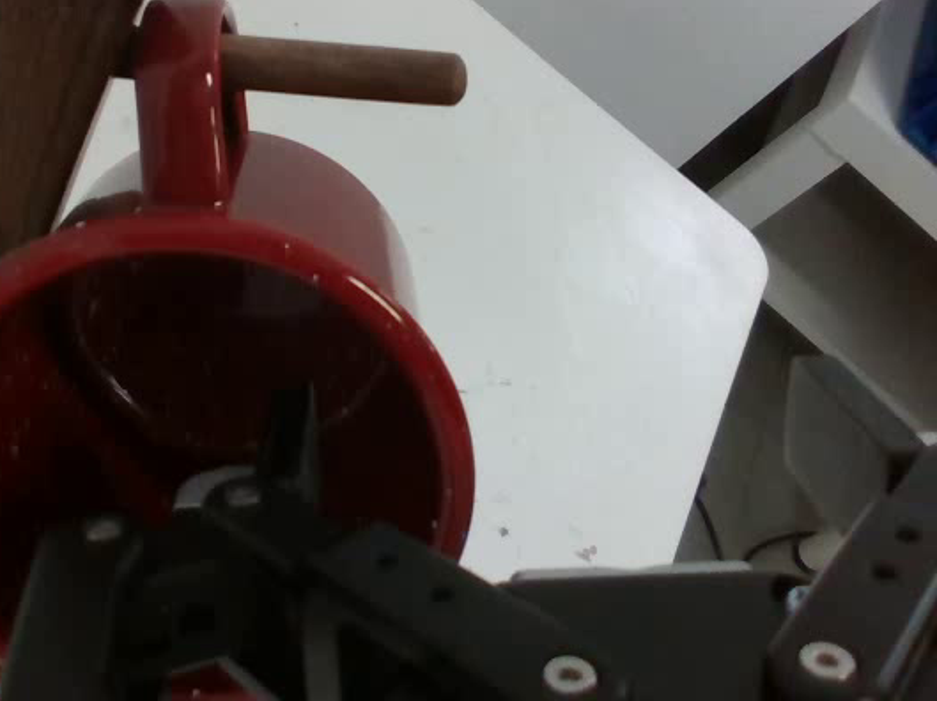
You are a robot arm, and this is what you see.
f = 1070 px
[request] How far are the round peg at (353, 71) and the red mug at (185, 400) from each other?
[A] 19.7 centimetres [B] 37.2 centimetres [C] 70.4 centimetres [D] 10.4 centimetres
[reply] [D] 10.4 centimetres
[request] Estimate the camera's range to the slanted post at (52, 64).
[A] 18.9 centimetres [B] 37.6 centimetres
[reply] [A] 18.9 centimetres
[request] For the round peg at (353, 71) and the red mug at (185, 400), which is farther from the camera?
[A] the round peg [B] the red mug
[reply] [B] the red mug
